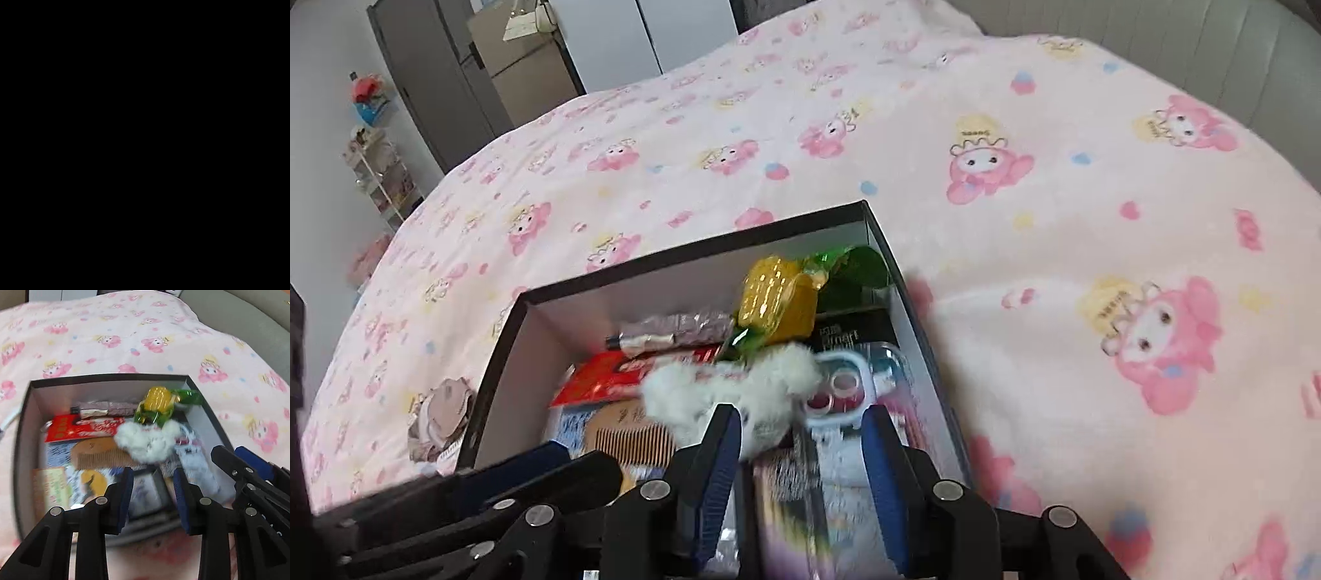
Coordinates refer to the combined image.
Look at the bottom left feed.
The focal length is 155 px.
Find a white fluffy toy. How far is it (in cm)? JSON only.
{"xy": [148, 439], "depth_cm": 20.4}
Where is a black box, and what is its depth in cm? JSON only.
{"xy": [113, 377], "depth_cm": 22.9}
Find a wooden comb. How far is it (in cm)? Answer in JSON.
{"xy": [100, 455], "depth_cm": 21.4}
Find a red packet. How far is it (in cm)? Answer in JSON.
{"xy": [77, 429], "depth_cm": 23.1}
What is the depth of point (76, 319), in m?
0.41
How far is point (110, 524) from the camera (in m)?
0.07
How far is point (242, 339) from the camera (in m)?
0.52
